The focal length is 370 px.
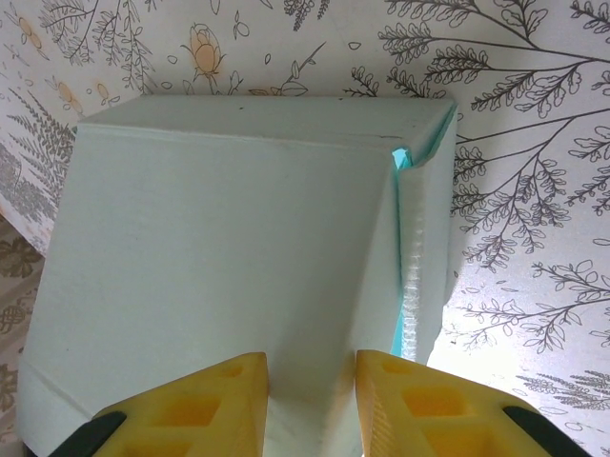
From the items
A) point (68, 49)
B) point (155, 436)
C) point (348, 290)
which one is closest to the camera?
point (155, 436)

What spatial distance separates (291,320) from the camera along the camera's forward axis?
9.3 cm

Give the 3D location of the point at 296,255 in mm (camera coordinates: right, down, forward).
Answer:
(-3, 7, 95)

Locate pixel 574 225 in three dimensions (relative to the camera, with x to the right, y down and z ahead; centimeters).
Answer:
(8.3, -0.1, 11.5)

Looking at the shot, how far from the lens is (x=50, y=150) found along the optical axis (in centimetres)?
29.6

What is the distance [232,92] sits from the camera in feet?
0.515

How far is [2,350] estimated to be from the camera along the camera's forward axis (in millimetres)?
554

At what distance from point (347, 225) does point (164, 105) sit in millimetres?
110

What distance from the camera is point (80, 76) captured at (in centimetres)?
20.9

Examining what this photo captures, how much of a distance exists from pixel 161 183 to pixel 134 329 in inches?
1.98

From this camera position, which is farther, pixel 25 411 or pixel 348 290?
pixel 25 411

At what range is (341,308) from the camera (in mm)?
88

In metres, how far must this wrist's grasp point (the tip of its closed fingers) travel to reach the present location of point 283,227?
0.037

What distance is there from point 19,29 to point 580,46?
27.3cm

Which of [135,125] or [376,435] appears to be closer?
[376,435]

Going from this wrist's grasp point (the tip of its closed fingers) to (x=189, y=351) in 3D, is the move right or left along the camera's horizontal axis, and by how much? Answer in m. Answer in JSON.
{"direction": "left", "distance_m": 0.037}

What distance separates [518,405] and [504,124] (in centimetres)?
7.9

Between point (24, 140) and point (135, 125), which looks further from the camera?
point (24, 140)

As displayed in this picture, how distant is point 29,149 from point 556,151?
1.243ft

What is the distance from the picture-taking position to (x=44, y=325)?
154mm

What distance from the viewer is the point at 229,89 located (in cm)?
15.7

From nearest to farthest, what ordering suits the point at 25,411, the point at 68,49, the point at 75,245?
the point at 75,245 → the point at 25,411 → the point at 68,49

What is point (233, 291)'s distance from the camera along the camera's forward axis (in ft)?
0.340

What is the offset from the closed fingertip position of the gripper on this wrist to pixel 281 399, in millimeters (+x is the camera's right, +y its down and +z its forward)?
(-8, 7, -1)

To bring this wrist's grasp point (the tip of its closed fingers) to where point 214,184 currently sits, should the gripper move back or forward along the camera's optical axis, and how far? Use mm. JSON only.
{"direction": "forward", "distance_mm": 18}

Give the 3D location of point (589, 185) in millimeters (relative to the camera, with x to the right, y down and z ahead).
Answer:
(81, -12, 106)

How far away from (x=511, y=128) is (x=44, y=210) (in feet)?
1.498
